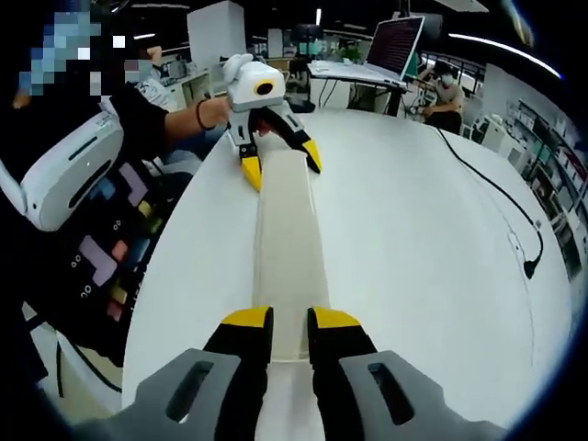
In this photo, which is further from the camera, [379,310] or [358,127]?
[358,127]

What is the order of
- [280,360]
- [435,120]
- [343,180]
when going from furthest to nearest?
[435,120] → [343,180] → [280,360]

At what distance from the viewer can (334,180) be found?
263 millimetres

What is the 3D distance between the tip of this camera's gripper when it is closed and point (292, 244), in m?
0.054

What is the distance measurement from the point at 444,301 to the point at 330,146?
301 mm

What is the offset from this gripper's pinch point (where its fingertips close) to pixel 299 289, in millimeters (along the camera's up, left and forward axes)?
(3, 5, 13)

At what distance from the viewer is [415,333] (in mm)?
129

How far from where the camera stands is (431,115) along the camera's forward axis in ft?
4.471

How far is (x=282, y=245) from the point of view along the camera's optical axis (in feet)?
0.551

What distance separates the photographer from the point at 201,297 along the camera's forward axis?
0.523 feet

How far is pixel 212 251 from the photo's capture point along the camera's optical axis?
0.192 m

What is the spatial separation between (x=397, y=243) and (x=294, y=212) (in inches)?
4.75

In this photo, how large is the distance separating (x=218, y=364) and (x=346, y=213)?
0.669 feet

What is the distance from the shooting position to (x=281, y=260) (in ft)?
0.519

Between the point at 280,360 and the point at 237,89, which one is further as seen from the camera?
the point at 237,89

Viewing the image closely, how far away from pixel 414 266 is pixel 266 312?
0.164 m

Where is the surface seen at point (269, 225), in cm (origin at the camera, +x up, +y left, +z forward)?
(-0.4, 2.1, 18.3)

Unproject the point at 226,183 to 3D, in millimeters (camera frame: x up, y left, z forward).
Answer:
(54, 93, 265)

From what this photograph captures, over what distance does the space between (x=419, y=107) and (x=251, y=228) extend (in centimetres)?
215.5

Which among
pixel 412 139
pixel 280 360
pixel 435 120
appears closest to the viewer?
pixel 280 360

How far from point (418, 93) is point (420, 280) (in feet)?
6.736

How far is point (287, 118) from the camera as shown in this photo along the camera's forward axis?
0.263 metres

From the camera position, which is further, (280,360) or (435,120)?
(435,120)

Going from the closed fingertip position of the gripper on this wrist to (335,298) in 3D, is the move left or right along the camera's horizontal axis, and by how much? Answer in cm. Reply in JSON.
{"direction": "right", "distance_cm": 2.8}

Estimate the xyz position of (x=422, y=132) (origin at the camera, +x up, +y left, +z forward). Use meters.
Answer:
(0.250, -0.370, 0.414)

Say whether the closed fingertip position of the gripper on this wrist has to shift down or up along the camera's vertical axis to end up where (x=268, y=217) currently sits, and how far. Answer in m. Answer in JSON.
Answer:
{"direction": "up", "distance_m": 0.059}

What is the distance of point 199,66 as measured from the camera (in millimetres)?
2710
